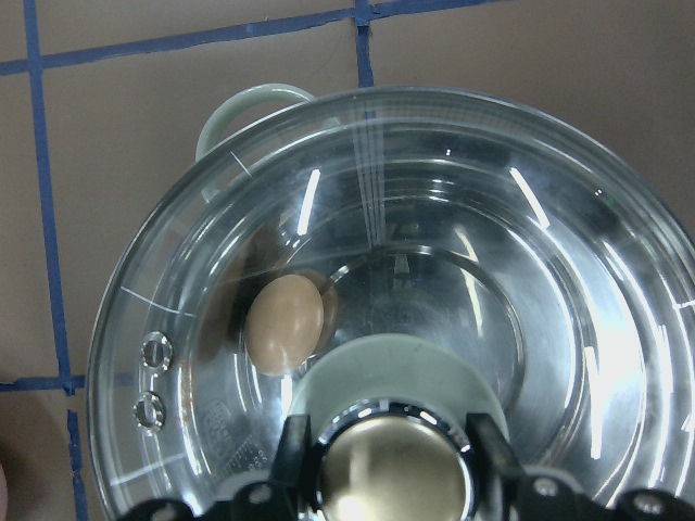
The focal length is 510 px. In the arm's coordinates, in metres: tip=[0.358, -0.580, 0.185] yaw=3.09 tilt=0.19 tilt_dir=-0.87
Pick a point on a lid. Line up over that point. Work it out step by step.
Lid: at (454, 219)
Spot straight below the gripper: (386, 442)
Offset right in the picture ≈ 0.030 m
Offset up in the picture ≈ 0.080 m
Picture right, in the arm's axes = (cos(yaw), sin(yaw)) = (cos(3.09), sin(3.09)) = (-0.999, 0.052)
Picture up, in the arm's axes = (-sin(yaw), cos(yaw)) = (-0.052, -0.999)
Move = offset right * picture right + offset up * picture up = 0.030 * (-0.999, 0.052) + 0.080 * (-0.052, -0.999) = (-0.034, -0.078) m
Goal = tip + move = (0.358, -0.580) + (-0.034, -0.078) = (0.324, -0.658) m
Length of the move = sqrt((-0.034)^2 + (-0.078)^2) = 0.085 m
Lined up before moving (within 0.02 m)? 0.085 >= 0.02, so no
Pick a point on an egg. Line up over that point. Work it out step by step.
Egg: at (283, 328)
Spot straight below the gripper: (386, 442)
Offset right in the picture ≈ -0.062 m
Offset up in the picture ≈ 0.026 m
Picture right, in the arm's axes = (cos(yaw), sin(yaw)) = (cos(3.09), sin(3.09)) = (-0.999, 0.052)
Picture up, in the arm's axes = (-sin(yaw), cos(yaw)) = (-0.052, -0.999)
Move = offset right * picture right + offset up * picture up = -0.062 * (-0.999, 0.052) + 0.026 * (-0.052, -0.999) = (0.061, -0.029) m
Goal = tip + move = (0.358, -0.580) + (0.061, -0.029) = (0.419, -0.609) m
Length of the move = sqrt(0.061^2 + (-0.029)^2) = 0.068 m
Lined up before moving (within 0.02 m)? 0.068 >= 0.02, so no
